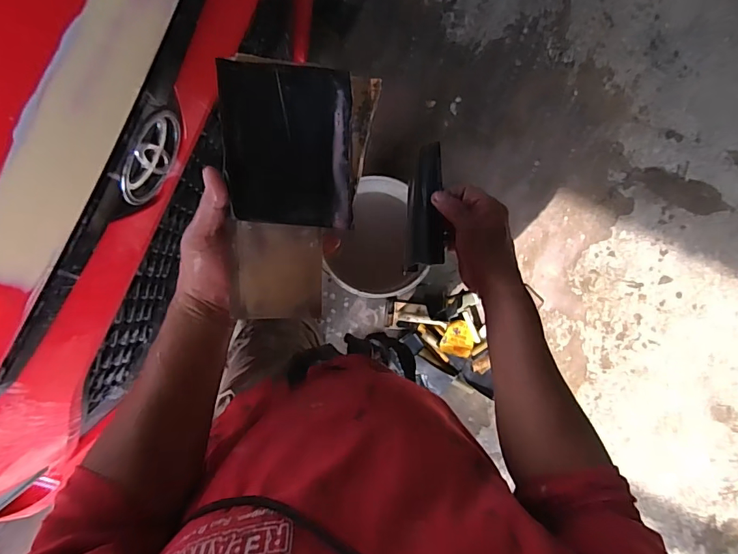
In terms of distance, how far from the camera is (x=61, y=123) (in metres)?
0.511

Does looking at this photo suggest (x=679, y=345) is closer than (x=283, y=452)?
No

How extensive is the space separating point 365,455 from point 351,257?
0.847 metres

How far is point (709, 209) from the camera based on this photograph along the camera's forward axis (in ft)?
4.707

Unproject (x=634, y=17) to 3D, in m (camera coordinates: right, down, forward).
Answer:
(0.889, -0.867, 1.461)

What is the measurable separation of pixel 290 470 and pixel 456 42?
1.490 metres

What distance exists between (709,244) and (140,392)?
171.4 centimetres

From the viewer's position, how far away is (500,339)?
461 mm

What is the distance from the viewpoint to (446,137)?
144.9 cm

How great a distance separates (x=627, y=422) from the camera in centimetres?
143.8

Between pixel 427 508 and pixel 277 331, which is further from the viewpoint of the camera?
pixel 277 331

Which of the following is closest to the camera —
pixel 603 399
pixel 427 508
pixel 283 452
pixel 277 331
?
pixel 427 508

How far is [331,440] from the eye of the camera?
1.167ft

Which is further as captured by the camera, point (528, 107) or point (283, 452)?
point (528, 107)

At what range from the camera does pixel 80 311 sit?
626 millimetres

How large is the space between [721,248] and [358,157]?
158.9 centimetres

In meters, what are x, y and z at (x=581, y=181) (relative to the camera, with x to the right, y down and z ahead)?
(0.700, -0.313, 1.441)

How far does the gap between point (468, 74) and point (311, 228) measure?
4.157 ft

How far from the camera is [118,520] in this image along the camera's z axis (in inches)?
13.88

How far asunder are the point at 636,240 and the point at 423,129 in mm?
796

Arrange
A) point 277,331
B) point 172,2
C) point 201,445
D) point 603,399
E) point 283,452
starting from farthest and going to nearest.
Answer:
point 603,399 → point 277,331 → point 172,2 → point 201,445 → point 283,452

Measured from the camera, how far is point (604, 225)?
144.9cm

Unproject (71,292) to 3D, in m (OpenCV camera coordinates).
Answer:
(-0.385, 0.020, 0.597)
